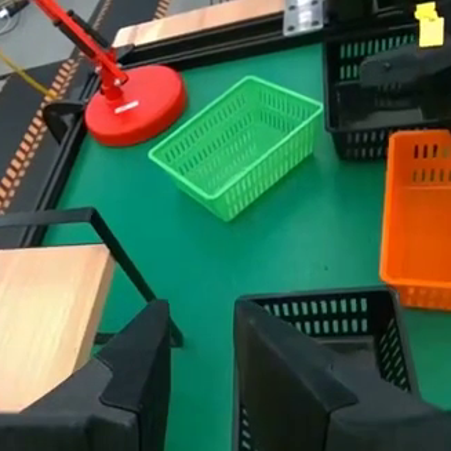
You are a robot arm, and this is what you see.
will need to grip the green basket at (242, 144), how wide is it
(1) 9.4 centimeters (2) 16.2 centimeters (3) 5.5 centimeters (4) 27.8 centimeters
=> 2
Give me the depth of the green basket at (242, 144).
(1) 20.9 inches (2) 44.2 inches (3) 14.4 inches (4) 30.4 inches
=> 1
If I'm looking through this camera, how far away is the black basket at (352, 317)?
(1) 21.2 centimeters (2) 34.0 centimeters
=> 2
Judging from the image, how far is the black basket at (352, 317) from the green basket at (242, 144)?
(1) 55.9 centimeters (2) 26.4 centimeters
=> 2
